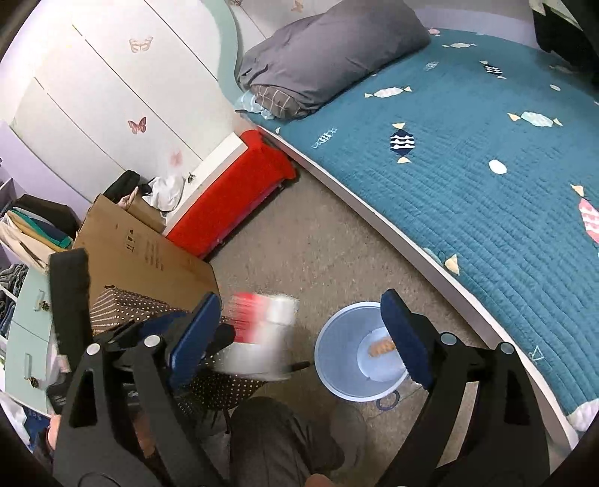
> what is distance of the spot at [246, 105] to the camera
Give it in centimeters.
Estimated at 114.4 cm.
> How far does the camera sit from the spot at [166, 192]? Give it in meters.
I'd estimate 1.155 m.
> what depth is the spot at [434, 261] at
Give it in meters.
0.356 m or so.
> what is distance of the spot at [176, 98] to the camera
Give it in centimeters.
Depth: 104.8 cm.
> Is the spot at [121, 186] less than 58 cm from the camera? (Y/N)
N
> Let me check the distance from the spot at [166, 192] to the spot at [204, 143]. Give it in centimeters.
Around 39.5 cm, point to point.
